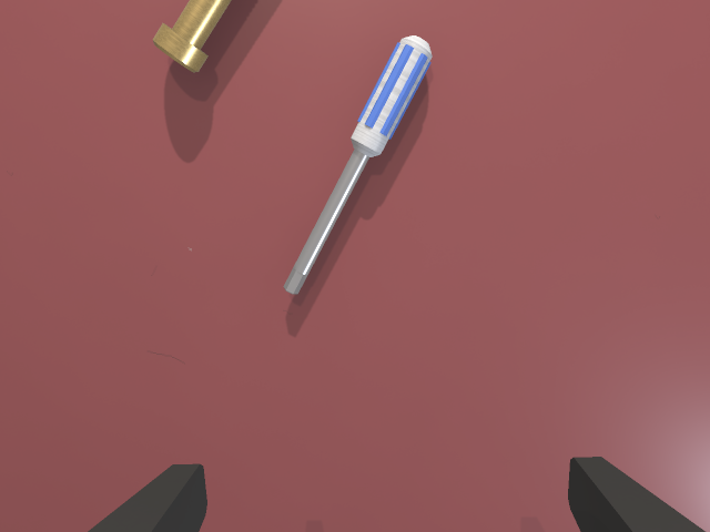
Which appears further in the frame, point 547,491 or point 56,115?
point 547,491

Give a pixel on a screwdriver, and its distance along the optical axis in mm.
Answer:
(367,141), 195 mm

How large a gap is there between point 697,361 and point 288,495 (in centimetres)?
19.9

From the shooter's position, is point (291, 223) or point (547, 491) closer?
point (291, 223)

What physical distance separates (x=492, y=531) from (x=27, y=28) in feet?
0.981

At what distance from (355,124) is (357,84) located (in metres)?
0.016

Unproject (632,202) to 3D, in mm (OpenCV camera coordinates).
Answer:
(118, -27, 210)

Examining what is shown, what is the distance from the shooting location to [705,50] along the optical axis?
0.646ft

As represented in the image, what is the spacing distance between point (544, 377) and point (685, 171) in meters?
0.106

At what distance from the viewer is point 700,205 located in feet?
0.688

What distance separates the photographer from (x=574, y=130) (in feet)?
0.672

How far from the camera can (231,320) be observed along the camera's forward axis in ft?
0.742

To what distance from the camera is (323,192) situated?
0.213m

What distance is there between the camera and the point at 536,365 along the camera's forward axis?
8.91 inches

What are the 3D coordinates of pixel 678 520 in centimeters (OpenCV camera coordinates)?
(5.8, 4.6, 8.9)

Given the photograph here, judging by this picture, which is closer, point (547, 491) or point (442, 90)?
point (442, 90)

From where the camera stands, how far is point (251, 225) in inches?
8.55

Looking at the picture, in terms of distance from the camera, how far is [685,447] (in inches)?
9.16
